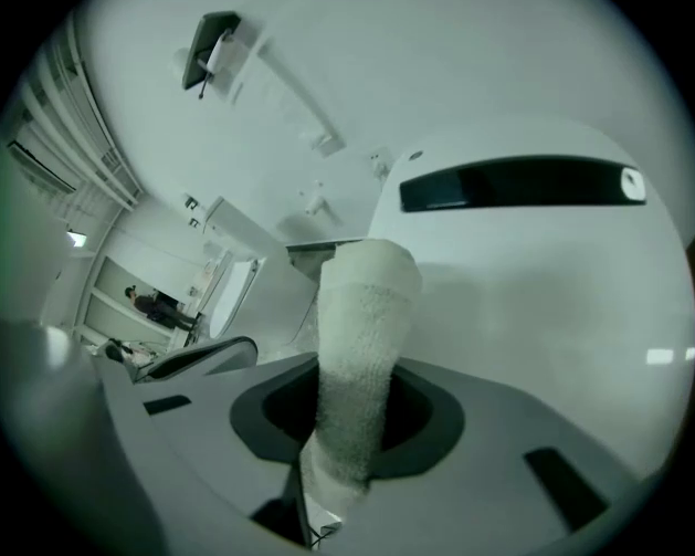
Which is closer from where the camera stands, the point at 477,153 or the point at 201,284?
the point at 477,153

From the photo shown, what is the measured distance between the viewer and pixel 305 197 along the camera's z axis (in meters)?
0.729

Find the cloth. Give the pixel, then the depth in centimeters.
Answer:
(362, 347), 7.2 centimeters

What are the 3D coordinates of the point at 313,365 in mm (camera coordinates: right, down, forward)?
(-18, 45, 81)

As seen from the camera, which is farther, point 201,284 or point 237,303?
point 201,284

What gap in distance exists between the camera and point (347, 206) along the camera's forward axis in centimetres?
68.3

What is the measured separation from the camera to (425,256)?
155 millimetres

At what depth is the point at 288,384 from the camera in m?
0.063

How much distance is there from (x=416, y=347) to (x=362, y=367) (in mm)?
83

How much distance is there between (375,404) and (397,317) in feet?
0.145

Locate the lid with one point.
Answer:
(524,281)

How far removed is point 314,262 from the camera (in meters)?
1.231

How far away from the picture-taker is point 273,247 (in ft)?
2.499

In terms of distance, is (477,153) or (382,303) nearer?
(382,303)

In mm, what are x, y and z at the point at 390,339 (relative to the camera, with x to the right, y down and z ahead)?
(20, 29, 75)

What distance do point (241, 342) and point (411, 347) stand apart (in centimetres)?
14.1

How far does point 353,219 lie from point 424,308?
0.689 metres

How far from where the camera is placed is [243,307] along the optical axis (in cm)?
67.5

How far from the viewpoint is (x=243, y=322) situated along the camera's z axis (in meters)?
0.689
